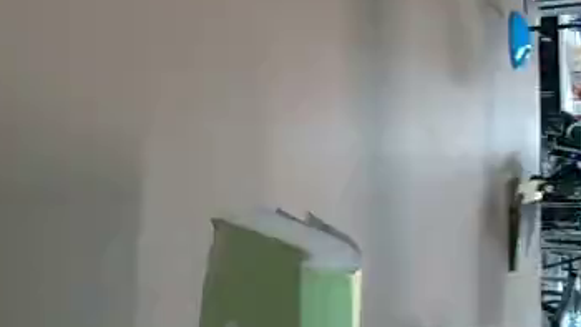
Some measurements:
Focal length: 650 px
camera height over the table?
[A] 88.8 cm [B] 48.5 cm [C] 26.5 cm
[C]

